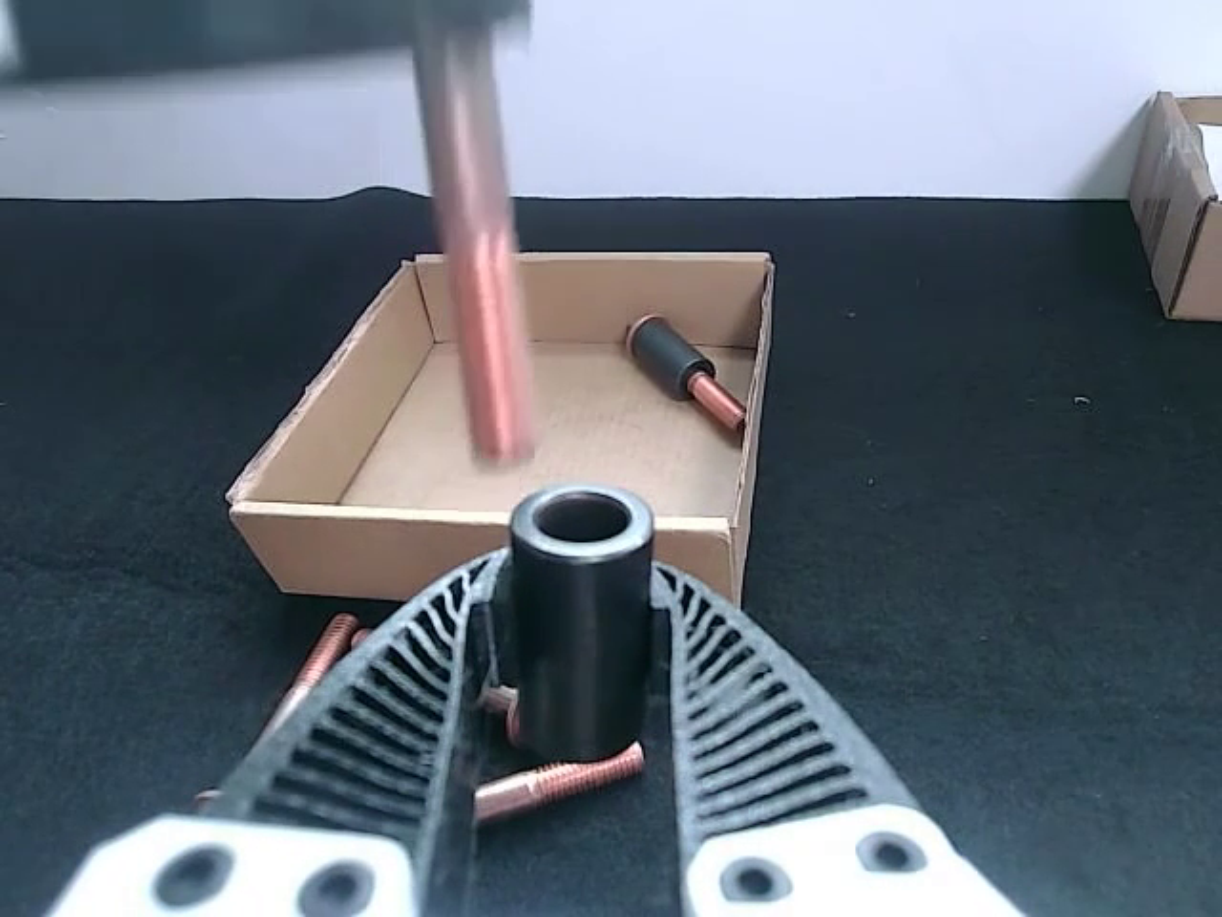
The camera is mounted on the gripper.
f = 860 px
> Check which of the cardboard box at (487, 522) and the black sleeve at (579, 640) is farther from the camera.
The cardboard box, I'd say.
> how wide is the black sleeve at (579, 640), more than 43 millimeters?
No
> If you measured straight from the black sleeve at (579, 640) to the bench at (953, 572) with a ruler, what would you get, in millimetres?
Just about 194 millimeters.
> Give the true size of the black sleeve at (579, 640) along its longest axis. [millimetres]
39 millimeters.
